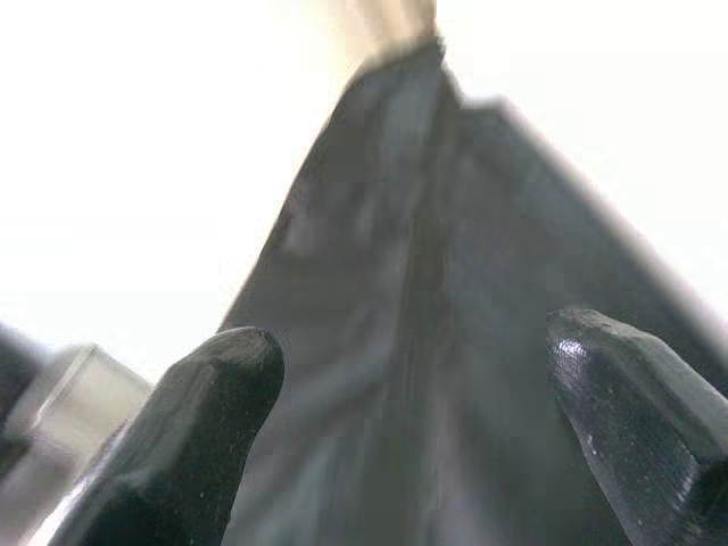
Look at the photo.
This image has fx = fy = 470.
(1) what's the real distance the point at (225, 448) to the point at (560, 372)
No need to be exact. Write numbers in words.
Solution: Sixty-seven millimetres.
(2) distance from camera to the point at (225, 448)? No need to be exact. Write numbers in words.
Solution: Seventy-four millimetres.
(3) Tell me the distance from the viewpoint to the point at (640, 388). No need to be exact. Write numbers in words.
Solution: Sixty-nine millimetres.
